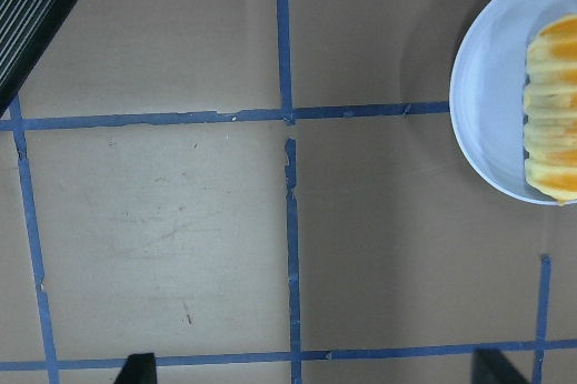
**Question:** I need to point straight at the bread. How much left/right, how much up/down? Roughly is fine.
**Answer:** Right by 223 mm and up by 86 mm

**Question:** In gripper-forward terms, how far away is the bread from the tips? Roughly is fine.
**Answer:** 260 mm

